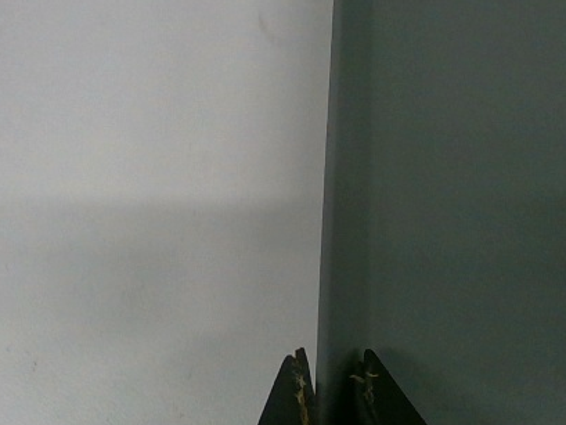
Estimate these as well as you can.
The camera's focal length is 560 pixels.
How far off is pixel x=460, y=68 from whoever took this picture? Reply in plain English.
Pixel x=460, y=68 appears at a camera distance of 133 mm.
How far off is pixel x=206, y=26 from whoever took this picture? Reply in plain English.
Pixel x=206, y=26 appears at a camera distance of 173 mm.
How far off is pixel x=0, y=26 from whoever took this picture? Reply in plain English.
Pixel x=0, y=26 appears at a camera distance of 186 mm.
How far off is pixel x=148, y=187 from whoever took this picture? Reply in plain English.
Pixel x=148, y=187 appears at a camera distance of 150 mm.
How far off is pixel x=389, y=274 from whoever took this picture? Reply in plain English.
Pixel x=389, y=274 appears at a camera distance of 112 mm.
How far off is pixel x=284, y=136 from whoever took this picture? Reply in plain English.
Pixel x=284, y=136 appears at a camera distance of 154 mm.
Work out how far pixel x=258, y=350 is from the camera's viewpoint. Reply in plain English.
Looking through the camera, pixel x=258, y=350 is about 125 mm away.
